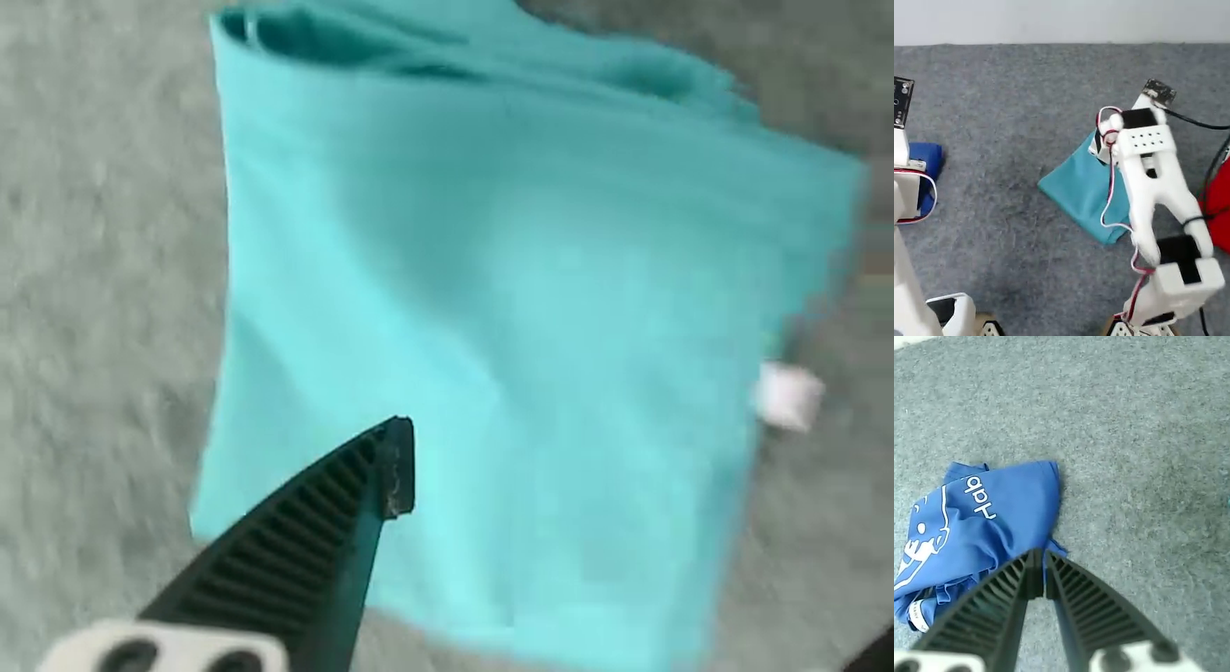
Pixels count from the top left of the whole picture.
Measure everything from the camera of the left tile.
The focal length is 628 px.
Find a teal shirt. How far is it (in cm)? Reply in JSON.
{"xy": [532, 309], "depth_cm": 17.6}
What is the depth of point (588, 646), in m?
0.20
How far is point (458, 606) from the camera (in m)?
0.20
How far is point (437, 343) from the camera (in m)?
0.18
